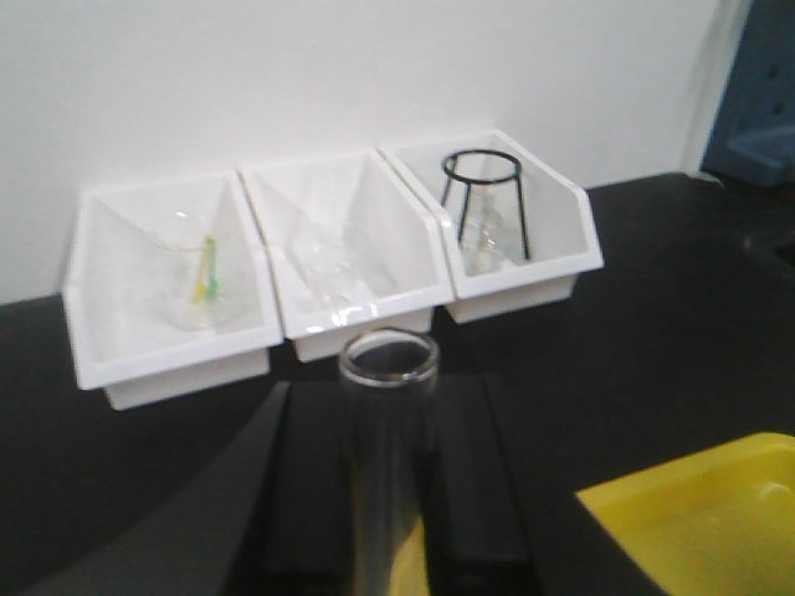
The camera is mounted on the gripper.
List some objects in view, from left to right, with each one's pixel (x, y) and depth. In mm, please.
- white plastic bin: [168, 291]; 650 mm
- white plastic bin: [353, 251]; 722 mm
- white plastic bin: [564, 241]; 637 mm
- yellow plastic bin: [719, 520]; 436 mm

